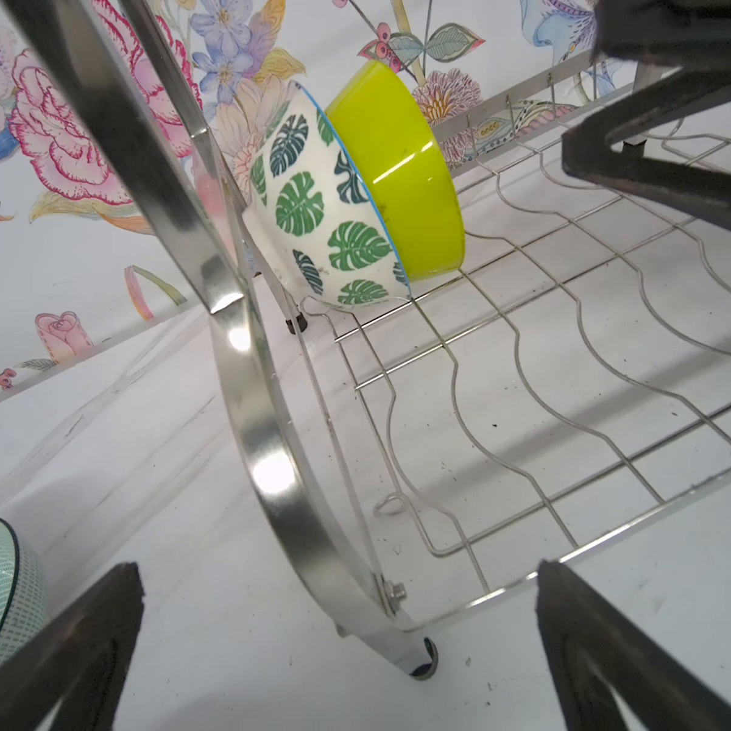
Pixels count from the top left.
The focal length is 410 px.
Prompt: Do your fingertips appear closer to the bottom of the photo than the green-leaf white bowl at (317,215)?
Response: Yes.

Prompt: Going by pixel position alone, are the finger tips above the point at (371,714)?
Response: Yes.

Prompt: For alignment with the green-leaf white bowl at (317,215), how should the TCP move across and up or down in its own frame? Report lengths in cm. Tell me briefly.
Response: The gripper should go 0.8cm left and 5.8cm up.

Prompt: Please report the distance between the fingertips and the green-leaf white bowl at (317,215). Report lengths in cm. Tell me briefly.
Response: Around 14.0cm, I'd say.

